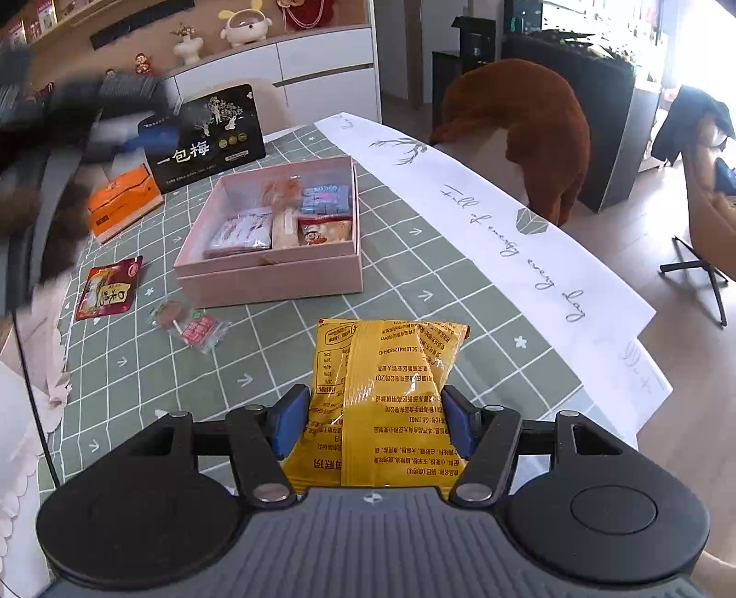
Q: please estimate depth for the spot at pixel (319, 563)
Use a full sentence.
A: The camera sees the spot at pixel (319, 563) at a depth of 4cm.
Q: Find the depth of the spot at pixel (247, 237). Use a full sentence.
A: In camera coordinates, the spot at pixel (247, 237) has a depth of 40cm.
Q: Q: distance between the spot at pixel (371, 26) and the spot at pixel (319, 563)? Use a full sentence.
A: As the crow flies, the spot at pixel (371, 26) to the spot at pixel (319, 563) is 164cm.
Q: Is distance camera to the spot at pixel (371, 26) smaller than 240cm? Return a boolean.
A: True
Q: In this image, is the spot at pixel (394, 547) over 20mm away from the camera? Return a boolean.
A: True
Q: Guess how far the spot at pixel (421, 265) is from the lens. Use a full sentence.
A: Looking through the camera, the spot at pixel (421, 265) is about 38cm away.
